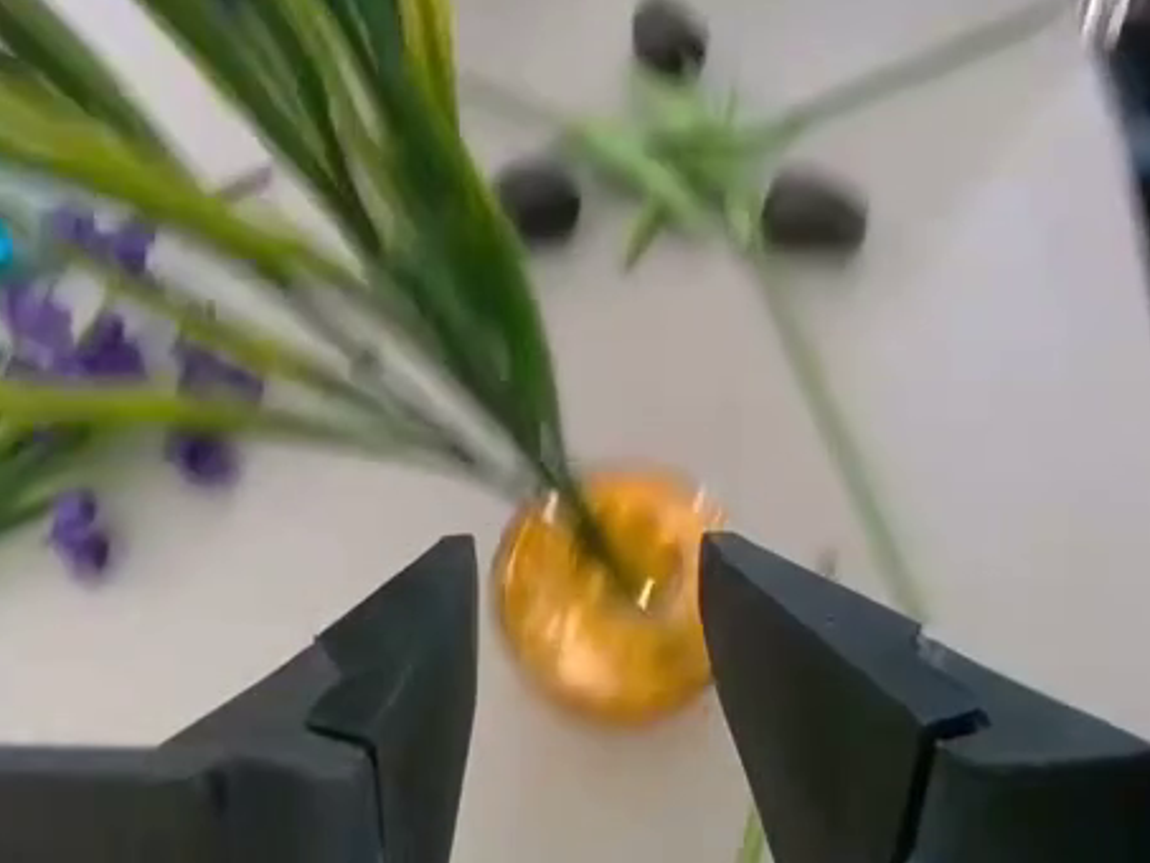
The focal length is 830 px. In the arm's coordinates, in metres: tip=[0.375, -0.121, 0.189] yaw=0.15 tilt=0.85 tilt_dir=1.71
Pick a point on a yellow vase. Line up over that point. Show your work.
Yellow vase: at (608, 597)
Spot straight below the gripper: (531, 770)
Gap right in the image ≈ 0.017 m
Gap up in the image ≈ 0.030 m
Image right, in the arm's axes = (cos(yaw), sin(yaw)) = (cos(0.15), sin(0.15)) = (0.989, 0.149)
Image up, in the arm's axes = (-sin(yaw), cos(yaw)) = (-0.149, 0.989)
Move = gap right × image right + gap up × image up = 0.017 × (0.989, 0.149) + 0.030 × (-0.149, 0.989) = (0.012, 0.032) m
Goal = tip + move = (0.375, -0.121) + (0.012, 0.032) = (0.387, -0.089) m
Length of the move = √(0.012² + 0.032²) = 0.034 m
Lined up to begin with (within 0.02 m)? 0.034 ≥ 0.02, so no
